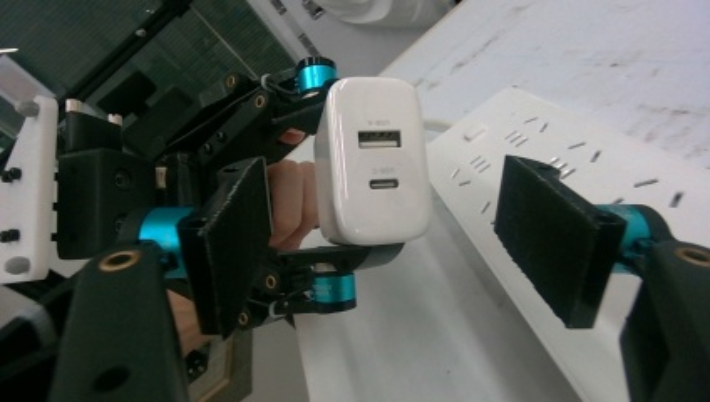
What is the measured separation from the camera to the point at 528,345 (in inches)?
6.29

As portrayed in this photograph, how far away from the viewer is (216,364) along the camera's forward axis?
5.693ft

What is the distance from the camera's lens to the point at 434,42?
530 mm

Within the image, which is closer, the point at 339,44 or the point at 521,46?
the point at 521,46

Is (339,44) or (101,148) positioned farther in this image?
(339,44)

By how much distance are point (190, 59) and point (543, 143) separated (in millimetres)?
2691

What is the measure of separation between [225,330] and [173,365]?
1.19 inches

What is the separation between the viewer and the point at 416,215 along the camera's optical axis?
100mm

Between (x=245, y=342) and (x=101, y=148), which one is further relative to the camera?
(x=245, y=342)

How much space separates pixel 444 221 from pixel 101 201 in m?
0.19

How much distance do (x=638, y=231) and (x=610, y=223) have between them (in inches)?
0.50

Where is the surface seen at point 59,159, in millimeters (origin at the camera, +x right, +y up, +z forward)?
(-116, 16, 141)

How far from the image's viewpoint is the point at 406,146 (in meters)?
0.10

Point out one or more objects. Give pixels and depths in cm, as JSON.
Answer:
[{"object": "charger", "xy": [375, 171], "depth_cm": 9.9}]

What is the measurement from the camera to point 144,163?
161 millimetres

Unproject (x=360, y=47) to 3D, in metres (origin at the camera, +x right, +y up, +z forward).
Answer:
(0.029, 0.734, 1.749)

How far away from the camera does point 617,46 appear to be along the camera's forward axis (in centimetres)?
26.4

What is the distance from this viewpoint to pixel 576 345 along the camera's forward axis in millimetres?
121
